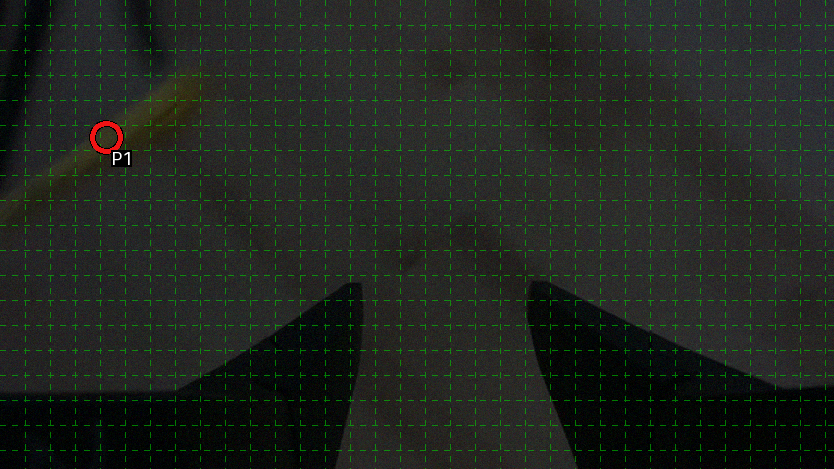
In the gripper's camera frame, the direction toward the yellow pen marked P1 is up.
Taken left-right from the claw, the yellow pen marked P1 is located 159 mm left.
